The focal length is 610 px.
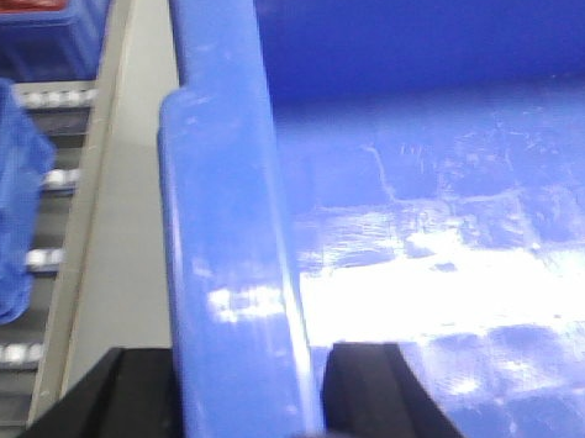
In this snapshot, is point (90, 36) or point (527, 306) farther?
point (90, 36)

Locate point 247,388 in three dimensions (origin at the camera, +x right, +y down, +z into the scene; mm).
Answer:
(-7, 26, 95)

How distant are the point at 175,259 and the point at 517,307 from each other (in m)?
0.21

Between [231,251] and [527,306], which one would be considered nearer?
[231,251]

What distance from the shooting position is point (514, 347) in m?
0.27

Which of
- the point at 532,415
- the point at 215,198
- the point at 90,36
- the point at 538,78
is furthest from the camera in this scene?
the point at 90,36

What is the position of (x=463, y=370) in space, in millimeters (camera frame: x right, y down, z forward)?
(78, 70, 293)

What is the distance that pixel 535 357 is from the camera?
10.62 inches

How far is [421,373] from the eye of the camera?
0.31 m

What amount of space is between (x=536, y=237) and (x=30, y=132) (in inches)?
31.38

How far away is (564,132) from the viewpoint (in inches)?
12.76

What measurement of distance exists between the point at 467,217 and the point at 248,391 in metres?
0.23

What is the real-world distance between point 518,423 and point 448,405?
0.129ft

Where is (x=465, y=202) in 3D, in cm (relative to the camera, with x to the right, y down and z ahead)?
(8.3, -0.8, 30.4)

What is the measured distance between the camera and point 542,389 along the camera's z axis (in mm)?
274

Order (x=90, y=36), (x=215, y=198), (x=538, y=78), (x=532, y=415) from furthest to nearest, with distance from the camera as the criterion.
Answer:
(x=90, y=36) → (x=538, y=78) → (x=532, y=415) → (x=215, y=198)

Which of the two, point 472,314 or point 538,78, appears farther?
point 538,78

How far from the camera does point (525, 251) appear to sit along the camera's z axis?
285 mm

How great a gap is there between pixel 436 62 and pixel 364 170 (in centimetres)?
7.8

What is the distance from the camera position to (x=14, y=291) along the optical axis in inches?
33.85

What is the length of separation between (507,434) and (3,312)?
2.465ft

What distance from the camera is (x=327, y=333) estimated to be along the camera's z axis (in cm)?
31.4

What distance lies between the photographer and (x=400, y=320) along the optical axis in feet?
0.89
